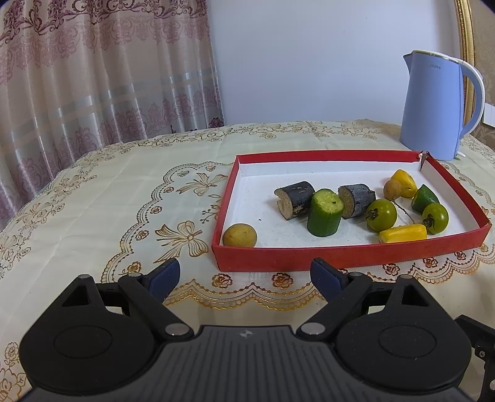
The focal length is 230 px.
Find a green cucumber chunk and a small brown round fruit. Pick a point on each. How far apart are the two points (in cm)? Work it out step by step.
Green cucumber chunk: at (325, 213), depth ~ 21.2 cm
Small brown round fruit: at (239, 235), depth ~ 20.7 cm
Difference in the image plane ~ 8.3 cm
Depth difference = 21.2 - 20.7 = 0.5 cm
Straight-line distance = sqrt(difference in the image plane**2 + depth difference**2) = sqrt(8.3**2 + 0.5**2) = 8.3 cm
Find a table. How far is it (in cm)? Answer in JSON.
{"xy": [92, 192], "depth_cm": 37.8}
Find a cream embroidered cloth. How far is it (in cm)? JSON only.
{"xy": [173, 198], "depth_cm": 32.4}
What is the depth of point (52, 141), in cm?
59.3
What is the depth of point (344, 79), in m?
0.952
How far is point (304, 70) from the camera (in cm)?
100.5
